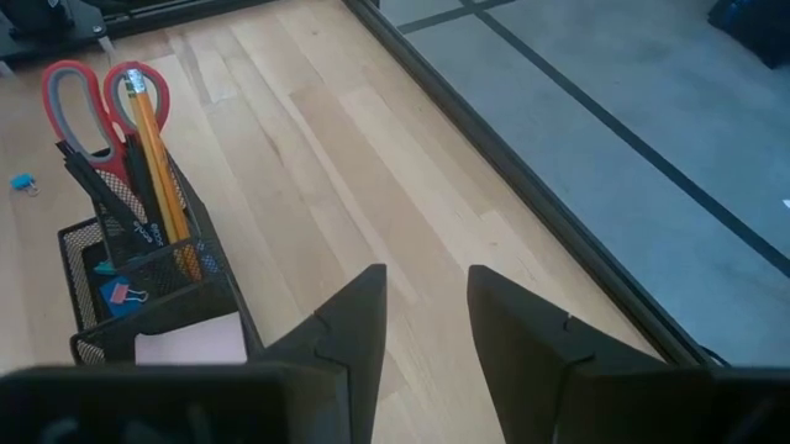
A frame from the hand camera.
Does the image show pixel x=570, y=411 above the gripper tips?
No.

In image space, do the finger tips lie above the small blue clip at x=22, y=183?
No.

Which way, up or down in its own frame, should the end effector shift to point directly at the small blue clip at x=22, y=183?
It's down in the gripper's frame.

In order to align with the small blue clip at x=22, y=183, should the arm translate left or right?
Left, that's it.

